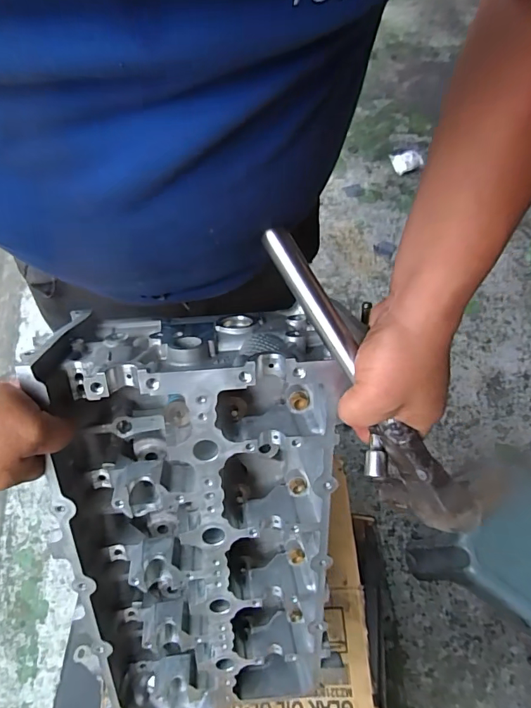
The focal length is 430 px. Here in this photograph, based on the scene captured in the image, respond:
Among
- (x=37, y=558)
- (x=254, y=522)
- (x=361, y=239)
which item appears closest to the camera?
(x=254, y=522)

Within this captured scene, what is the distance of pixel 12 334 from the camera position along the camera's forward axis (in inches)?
50.08

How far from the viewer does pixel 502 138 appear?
0.26 meters

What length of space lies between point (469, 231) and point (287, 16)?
6.31 inches

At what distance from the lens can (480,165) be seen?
26.6 centimetres

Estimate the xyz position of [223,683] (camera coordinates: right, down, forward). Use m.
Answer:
(-0.049, 0.376, 0.476)

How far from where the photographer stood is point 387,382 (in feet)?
0.94

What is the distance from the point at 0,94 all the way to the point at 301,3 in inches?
5.00

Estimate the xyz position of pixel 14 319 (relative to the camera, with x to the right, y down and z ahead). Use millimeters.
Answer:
(-783, -105, 1293)

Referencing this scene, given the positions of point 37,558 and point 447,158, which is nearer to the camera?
point 447,158

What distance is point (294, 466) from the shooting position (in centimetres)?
43.2

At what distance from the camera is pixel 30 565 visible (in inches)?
38.67

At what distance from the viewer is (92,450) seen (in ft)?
1.30

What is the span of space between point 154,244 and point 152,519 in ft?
1.03

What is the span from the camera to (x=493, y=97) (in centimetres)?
26.2

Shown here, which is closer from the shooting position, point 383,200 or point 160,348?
point 160,348

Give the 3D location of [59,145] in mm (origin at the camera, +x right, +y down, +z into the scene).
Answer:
(-99, -99, 202)

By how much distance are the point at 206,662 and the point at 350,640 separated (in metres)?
0.25

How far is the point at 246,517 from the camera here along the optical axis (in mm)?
403

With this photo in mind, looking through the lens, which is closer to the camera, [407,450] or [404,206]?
[407,450]

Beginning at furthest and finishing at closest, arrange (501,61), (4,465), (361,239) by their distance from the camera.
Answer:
(361,239) → (4,465) → (501,61)

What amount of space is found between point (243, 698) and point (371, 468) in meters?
0.37

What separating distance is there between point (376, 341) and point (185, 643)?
0.38 metres
